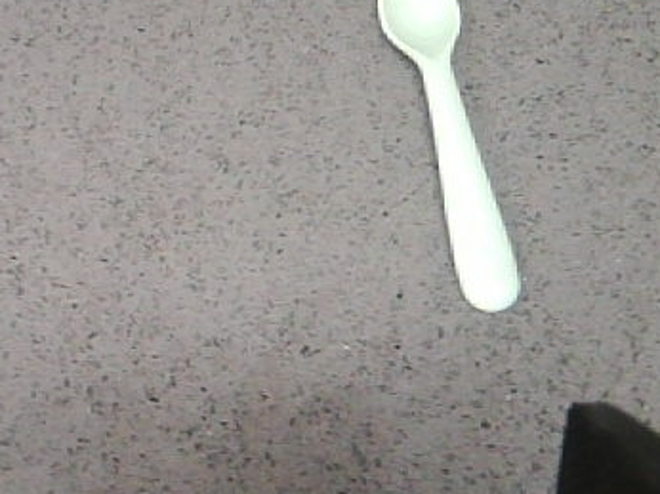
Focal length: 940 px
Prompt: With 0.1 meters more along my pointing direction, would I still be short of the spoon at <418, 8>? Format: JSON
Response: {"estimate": true}

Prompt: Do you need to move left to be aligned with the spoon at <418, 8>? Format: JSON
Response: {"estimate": false}

